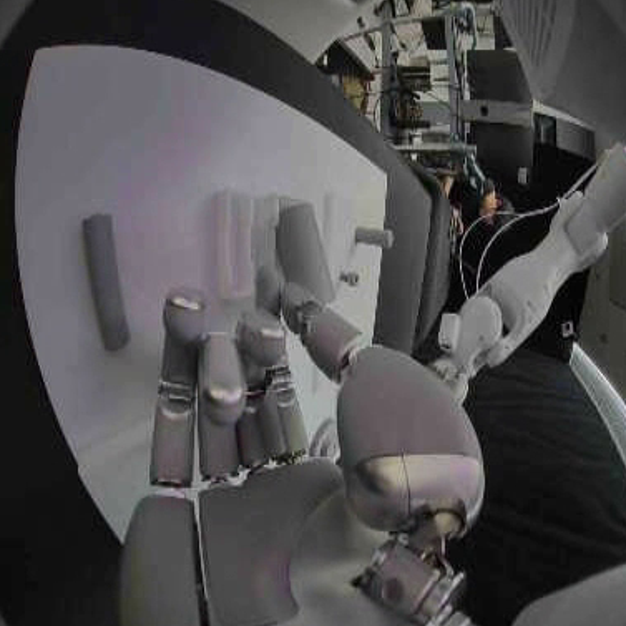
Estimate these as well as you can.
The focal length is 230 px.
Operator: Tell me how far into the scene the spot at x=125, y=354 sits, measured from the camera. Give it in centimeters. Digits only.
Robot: 9.5
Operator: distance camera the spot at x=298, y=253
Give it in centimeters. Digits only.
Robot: 15.1
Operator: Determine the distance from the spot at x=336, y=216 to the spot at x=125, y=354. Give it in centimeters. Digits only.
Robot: 19.9
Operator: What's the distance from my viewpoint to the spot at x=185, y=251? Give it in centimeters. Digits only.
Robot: 11.4
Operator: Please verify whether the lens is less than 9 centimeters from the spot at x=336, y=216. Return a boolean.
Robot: False
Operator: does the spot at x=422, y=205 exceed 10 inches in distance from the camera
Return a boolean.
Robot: True
